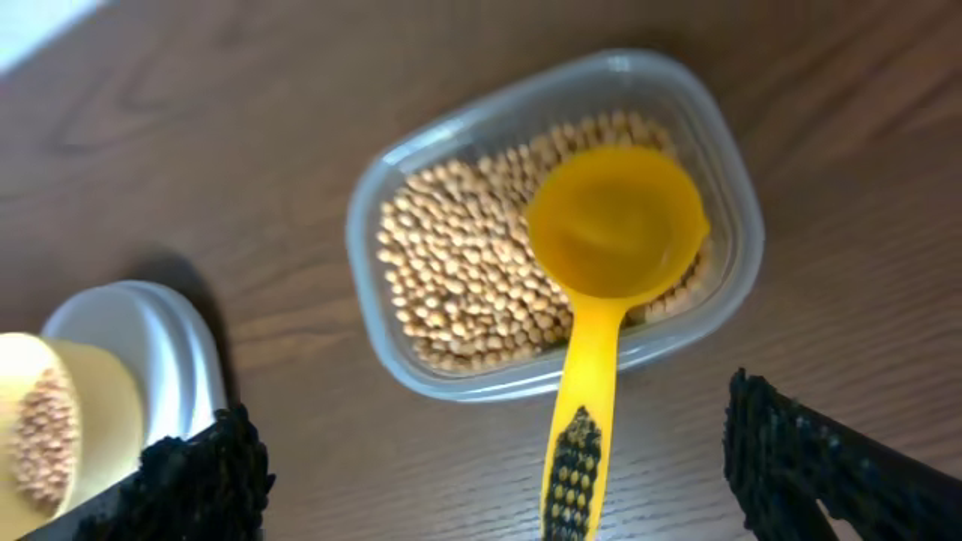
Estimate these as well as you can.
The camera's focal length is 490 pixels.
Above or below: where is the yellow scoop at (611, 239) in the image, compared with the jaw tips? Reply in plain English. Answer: In the image, the yellow scoop at (611, 239) is above the jaw tips.
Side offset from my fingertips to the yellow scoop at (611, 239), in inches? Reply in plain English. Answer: To line the gripper up with the yellow scoop at (611, 239), it needs to move 2.1 in right.
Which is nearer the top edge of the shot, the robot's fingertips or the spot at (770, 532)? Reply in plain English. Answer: The robot's fingertips are nearer the top of the shot than the spot at (770, 532).
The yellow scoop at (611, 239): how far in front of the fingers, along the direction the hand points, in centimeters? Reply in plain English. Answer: The approach-axis offset between the TCP and the yellow scoop at (611, 239) is 11.1 cm.
